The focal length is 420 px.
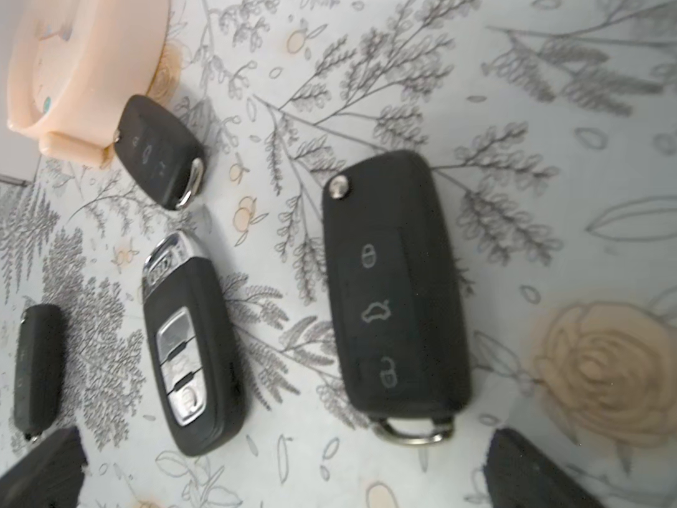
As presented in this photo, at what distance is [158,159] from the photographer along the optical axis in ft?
0.567

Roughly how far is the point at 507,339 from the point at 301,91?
0.344ft

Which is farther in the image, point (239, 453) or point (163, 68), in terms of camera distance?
point (163, 68)

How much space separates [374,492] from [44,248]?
10.21 inches

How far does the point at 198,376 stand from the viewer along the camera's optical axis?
0.478 ft

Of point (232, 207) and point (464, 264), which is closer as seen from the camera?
point (464, 264)

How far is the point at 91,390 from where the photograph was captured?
0.208 metres

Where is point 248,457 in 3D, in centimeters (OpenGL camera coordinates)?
(-3.2, -6.5, -14.9)

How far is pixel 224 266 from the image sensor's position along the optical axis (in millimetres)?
167

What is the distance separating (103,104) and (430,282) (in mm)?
193

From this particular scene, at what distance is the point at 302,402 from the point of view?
14.0 centimetres

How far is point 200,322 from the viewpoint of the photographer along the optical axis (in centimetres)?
14.9

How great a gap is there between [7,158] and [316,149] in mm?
267

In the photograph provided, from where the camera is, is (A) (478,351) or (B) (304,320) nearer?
(A) (478,351)

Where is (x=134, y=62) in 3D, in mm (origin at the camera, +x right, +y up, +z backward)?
(-109, 95, -203)

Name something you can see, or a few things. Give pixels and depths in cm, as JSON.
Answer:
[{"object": "slim dark key", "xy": [38, 363], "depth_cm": 21.3}, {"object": "silver-trimmed car key", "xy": [195, 351], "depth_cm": 14.8}, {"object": "small flip key", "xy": [159, 149], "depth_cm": 17.3}, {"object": "peach clock", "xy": [86, 32], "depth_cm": 18.7}]

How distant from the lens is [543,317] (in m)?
0.108

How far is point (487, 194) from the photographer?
11.7cm
